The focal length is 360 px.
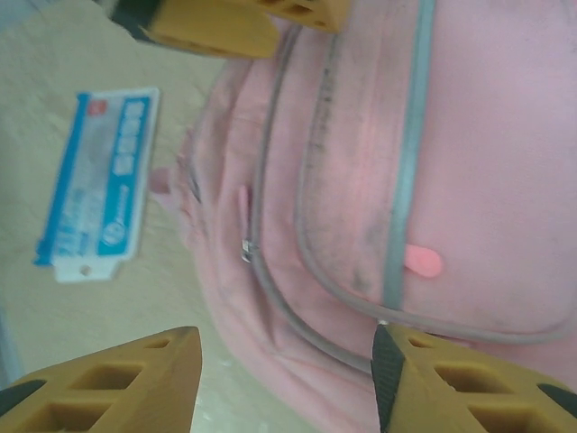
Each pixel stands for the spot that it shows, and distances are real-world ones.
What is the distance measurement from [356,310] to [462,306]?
50 mm

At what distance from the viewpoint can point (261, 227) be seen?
202 millimetres

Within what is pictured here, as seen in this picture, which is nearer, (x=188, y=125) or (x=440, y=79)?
(x=440, y=79)

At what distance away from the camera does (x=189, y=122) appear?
12.91 inches

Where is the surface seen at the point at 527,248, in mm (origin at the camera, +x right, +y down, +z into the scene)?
(119, 17, 173)

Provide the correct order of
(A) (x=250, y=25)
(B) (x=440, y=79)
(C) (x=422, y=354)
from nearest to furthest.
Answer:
(C) (x=422, y=354) → (A) (x=250, y=25) → (B) (x=440, y=79)

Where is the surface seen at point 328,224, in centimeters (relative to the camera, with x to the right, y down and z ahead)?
(2.2, 0.5, 18.6)

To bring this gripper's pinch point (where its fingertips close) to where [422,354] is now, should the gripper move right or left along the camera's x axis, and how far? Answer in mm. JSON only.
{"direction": "right", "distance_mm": 28}

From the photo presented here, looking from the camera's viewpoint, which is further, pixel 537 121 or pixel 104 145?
pixel 104 145

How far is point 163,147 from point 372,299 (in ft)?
0.773

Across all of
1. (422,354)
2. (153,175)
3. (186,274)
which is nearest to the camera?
(422,354)

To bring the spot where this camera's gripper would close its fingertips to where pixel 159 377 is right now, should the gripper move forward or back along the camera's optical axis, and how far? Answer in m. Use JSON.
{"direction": "back", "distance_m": 0.027}

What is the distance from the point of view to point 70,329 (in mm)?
263

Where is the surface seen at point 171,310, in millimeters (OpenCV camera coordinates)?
(-84, 70, 259)

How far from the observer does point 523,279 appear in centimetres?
16.8

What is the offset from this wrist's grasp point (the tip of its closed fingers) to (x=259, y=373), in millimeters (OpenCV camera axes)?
(-18, 68, 133)

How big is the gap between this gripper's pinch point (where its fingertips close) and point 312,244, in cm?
9.4

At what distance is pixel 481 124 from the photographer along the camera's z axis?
20.3 centimetres

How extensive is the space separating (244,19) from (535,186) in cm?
17.4

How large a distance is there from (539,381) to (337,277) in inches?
4.58

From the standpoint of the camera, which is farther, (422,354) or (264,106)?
(264,106)

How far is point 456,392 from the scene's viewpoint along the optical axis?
0.061 meters

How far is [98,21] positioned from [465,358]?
0.490 m

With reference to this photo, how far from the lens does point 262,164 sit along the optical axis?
8.29 inches

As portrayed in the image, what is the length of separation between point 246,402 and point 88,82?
345 millimetres

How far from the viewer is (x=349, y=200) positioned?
0.186 m

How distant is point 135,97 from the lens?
1.133ft
